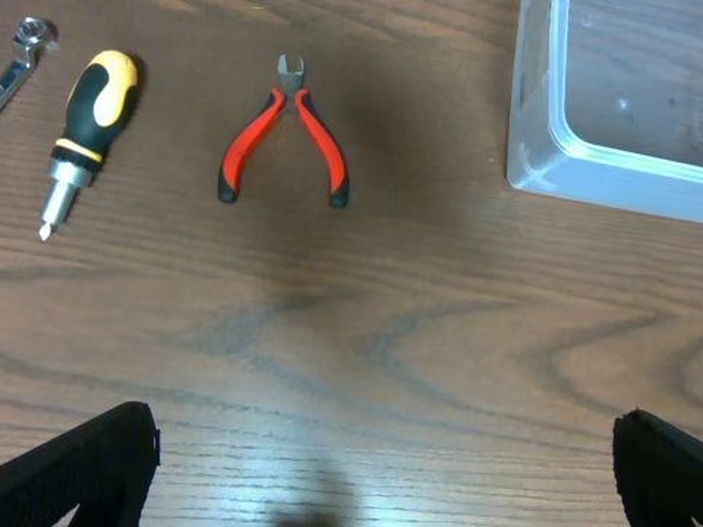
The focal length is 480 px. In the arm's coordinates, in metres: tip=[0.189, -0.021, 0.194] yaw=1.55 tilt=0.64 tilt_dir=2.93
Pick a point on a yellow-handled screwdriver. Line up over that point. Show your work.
Yellow-handled screwdriver: pixel (103, 95)
Spot straight below the gripper: (339, 374)
Error right in the image: about -0.143 m
Error up in the image: about 0.160 m
Image right, in the arm's axes = (cos(yaw), sin(yaw)) = (cos(1.55), sin(1.55)) = (0.021, 1.000)
Image up, in the arm's axes = (-sin(yaw), cos(yaw)) = (-1.000, 0.021)
Move = error right * image right + error up * image up = -0.143 * (0.021, 1.000) + 0.160 * (-1.000, 0.021) = (-0.163, -0.140) m
New position = tip + move = (0.189, -0.021) + (-0.163, -0.140) = (0.026, -0.161) m
Distance to move = sqrt((-0.163)^2 + (-0.140)^2) = 0.215 m
Lined up before moving (within 0.02 m)? 0.215 >= 0.02, so no
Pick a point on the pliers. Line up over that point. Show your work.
Pliers: pixel (243, 145)
Spot straight below the gripper: (339, 374)
Error right in the image: about -0.065 m
Error up in the image: about 0.143 m
Image right, in the arm's axes = (cos(yaw), sin(yaw)) = (cos(1.55), sin(1.55)) = (0.021, 1.000)
Image up, in the arm's axes = (-sin(yaw), cos(yaw)) = (-1.000, 0.021)
Move = error right * image right + error up * image up = -0.065 * (0.021, 1.000) + 0.143 * (-1.000, 0.021) = (-0.144, -0.062) m
New position = tip + move = (0.189, -0.021) + (-0.144, -0.062) = (0.045, -0.083) m
Distance to move = sqrt((-0.144)^2 + (-0.062)^2) = 0.157 m
Lined up before moving (within 0.02 m)? 0.157 >= 0.02, so no
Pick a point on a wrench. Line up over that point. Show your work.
Wrench: pixel (35, 37)
Spot straight below the gripper: (339, 374)
Error right in the image: about -0.195 m
Error up in the image: about 0.205 m
Image right, in the arm's axes = (cos(yaw), sin(yaw)) = (cos(1.55), sin(1.55)) = (0.021, 1.000)
Image up, in the arm's axes = (-sin(yaw), cos(yaw)) = (-1.000, 0.021)
Move = error right * image right + error up * image up = -0.195 * (0.021, 1.000) + 0.205 * (-1.000, 0.021) = (-0.209, -0.191) m
New position = tip + move = (0.189, -0.021) + (-0.209, -0.191) = (-0.020, -0.212) m
Distance to move = sqrt((-0.209)^2 + (-0.191)^2) = 0.283 m
Lined up before moving (within 0.02 m)? 0.283 >= 0.02, so no
